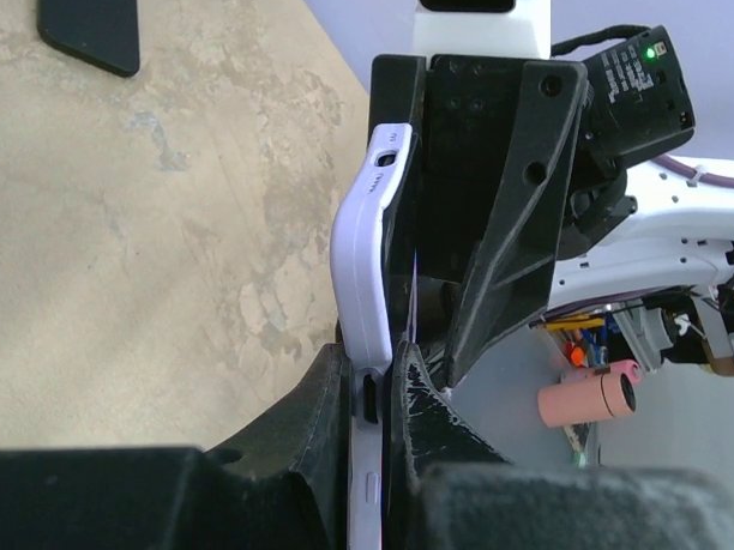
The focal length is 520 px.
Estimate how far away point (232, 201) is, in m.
0.458
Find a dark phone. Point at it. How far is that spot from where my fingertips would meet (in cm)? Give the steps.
Where the fingertips would meet: at (374, 354), depth ≈ 14.8 cm
Dark phone: at (88, 11), depth ≈ 39.3 cm
Forward = object depth − fingertip depth = 39.3 − 14.8 = 24.5 cm
Right of the fingertips ≈ -23.4 cm
Down from the fingertips ≈ -22.2 cm
Distance = √(forward² + right² + down²) = √(24.5² + (-23.4)² + (-22.2)²) = 40.5 cm
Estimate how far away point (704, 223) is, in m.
0.379
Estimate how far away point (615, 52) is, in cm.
25.3
